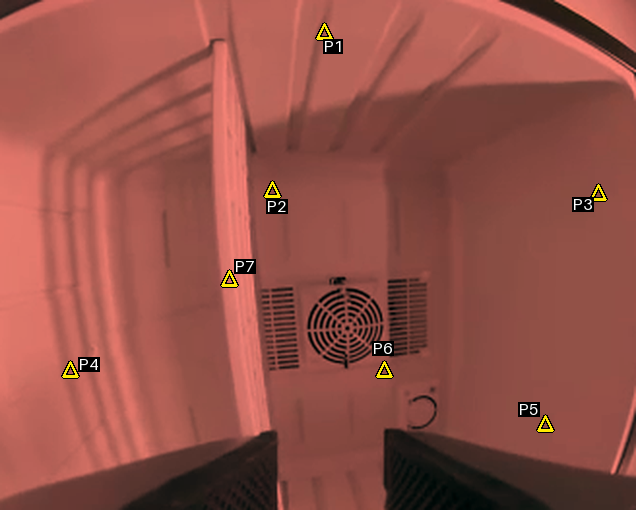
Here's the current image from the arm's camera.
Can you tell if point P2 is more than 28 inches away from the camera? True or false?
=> false
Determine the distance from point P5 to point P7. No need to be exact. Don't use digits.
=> eleven inches
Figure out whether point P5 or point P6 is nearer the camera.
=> point P5
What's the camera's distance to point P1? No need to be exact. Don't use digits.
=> five inches
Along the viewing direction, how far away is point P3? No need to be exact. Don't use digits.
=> six inches
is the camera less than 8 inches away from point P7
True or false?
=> true
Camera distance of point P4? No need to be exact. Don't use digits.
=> eight inches
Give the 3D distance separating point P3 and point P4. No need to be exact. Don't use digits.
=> seventeen inches
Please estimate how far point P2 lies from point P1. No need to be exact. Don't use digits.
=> seven inches
